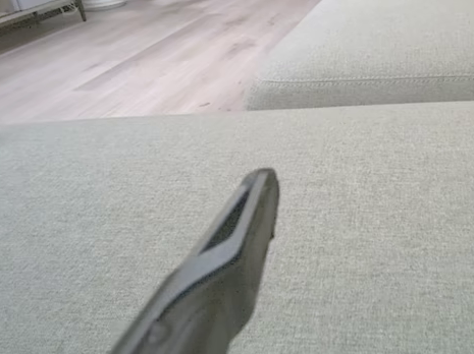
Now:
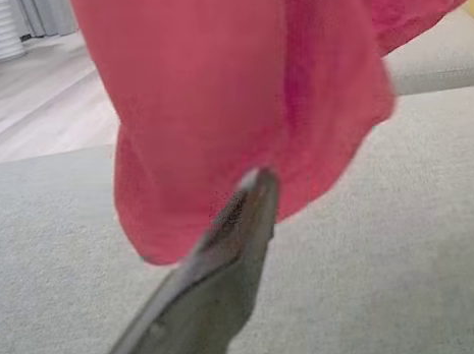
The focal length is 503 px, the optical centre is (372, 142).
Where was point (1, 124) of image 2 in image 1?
[95, 70]
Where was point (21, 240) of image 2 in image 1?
[88, 216]
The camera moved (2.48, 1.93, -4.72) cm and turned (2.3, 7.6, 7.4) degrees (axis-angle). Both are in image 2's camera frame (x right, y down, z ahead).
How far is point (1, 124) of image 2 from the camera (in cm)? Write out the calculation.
Match in image 1: (95, 70)
Lens distortion: too large to triangulate
Depth by eye ≈ 188.5 cm
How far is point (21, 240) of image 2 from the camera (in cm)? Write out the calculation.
Match in image 1: (88, 216)
Lens distortion: too large to triangulate
Depth by eye ≈ 34.5 cm
